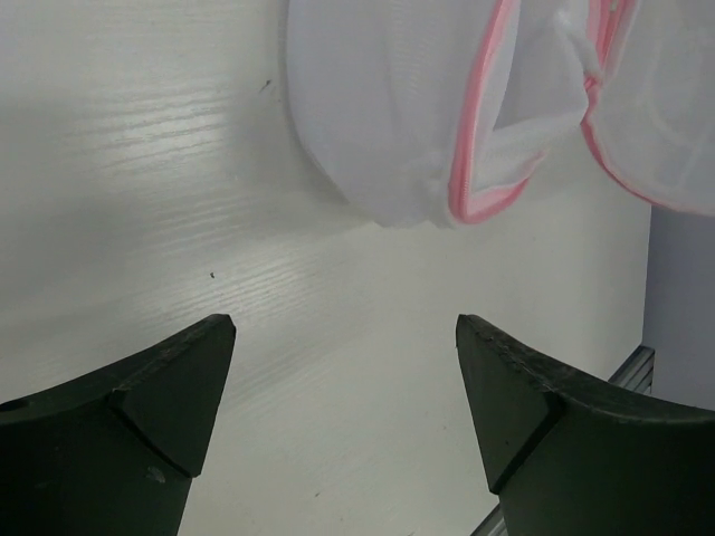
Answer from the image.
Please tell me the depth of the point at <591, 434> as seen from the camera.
It's 6.5 centimeters away.

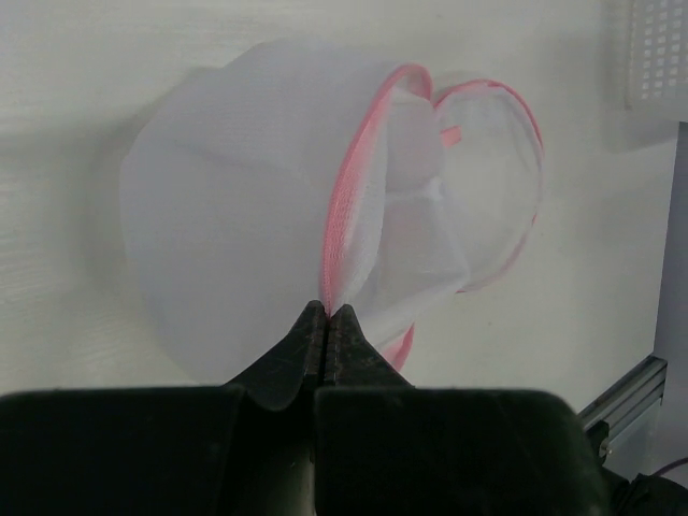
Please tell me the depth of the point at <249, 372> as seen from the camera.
It's 8.5 centimeters away.

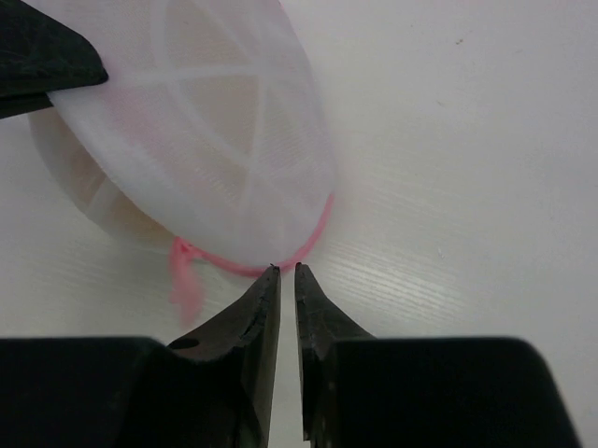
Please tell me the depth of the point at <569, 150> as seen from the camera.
It's 25.8 centimeters away.

